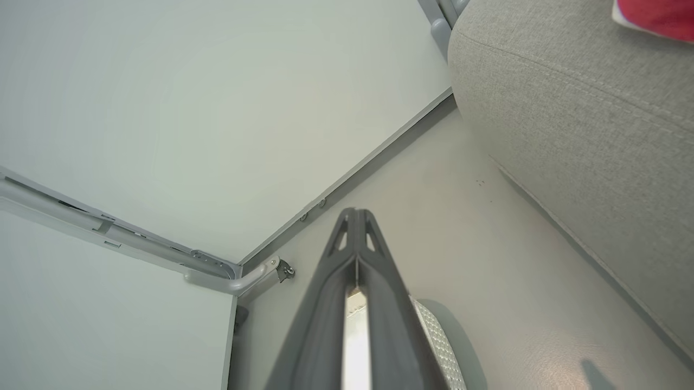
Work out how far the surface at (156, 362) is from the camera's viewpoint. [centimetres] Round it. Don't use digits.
sixty centimetres
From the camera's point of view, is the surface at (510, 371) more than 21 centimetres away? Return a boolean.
true
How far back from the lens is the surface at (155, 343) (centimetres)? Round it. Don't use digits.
sixty-two centimetres
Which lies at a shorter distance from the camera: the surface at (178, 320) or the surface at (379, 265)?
the surface at (379, 265)
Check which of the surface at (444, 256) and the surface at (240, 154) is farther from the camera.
the surface at (240, 154)
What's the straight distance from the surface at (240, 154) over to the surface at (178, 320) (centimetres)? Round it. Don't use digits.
forty-seven centimetres
